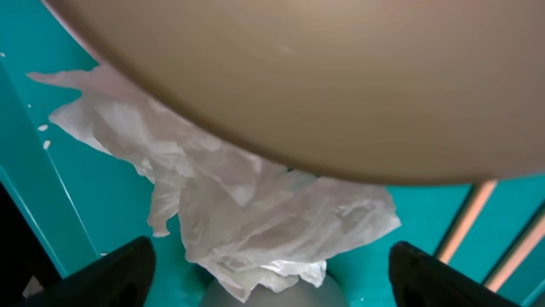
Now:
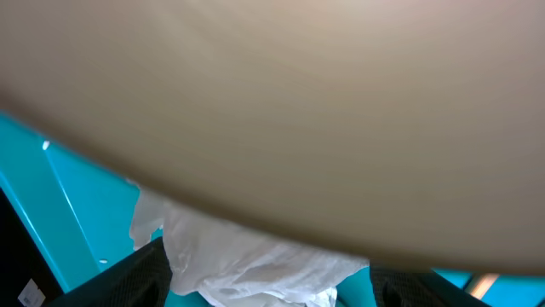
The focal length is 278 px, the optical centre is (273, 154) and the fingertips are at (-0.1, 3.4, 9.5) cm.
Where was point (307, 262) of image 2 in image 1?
[303, 231]
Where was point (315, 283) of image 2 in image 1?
[310, 253]
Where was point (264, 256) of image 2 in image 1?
[264, 225]
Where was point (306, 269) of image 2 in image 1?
[302, 237]
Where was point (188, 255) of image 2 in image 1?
[201, 229]
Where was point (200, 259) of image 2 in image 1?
[211, 232]
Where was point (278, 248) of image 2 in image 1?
[276, 218]
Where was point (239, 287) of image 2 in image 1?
[244, 258]
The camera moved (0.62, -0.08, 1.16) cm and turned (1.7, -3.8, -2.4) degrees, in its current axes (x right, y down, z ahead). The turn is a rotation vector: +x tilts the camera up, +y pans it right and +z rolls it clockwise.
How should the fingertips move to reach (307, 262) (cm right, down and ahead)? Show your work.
In image 1: (303, 231)
Lens distortion: small, but the parallax is too slight for a reliable depth
Depth ≈ 8.6 cm
Right of the camera = (x - centre x) × depth / focal length = (307 - 273) × 8.6 / 278 = 1.1 cm
Down from the camera = (y - centre y) × depth / focal length = (262 - 154) × 8.6 / 278 = 3.3 cm
Offset = (right, down, depth) - fingertips = (1.1, 3.3, 8.6) - (-0.1, 3.4, 9.5) = (1.2, -0.1, -0.9) cm
Between the fingers? yes
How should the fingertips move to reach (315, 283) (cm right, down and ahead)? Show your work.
In image 1: (310, 253)
Lens distortion: small
Corrected for the turn = (310, 253) rotated by (-1.7, 3.8, 2.4) degrees = (325, 265)
Disparity in y = 265 - 283 = -18 px
Pixels from centre = 265 - 154 = 111 px
Depth = (focal length × move down - pixels from centre × move ahead) / disparity = (278 × (-0.08) - 111 × 1.16) / (-18) = (-22.24 - 128.76) / (-18) = -151 / (-18) = 8.4 cm
Right of the camera = (x - centre x) × depth / focal length = (315 - 273) × 8.4 / 278 = 1.3 cm
Down from the camera = (y - centre y) × depth / focal length = (283 - 154) × 8.4 / 278 = 3.9 cm
Offset = (right, down, depth) - fingertips = (1.3, 3.9, 8.4) - (-0.1, 3.4, 9.5) = (1.4, 0.5, -1.1) cm
Between the fingers? yes
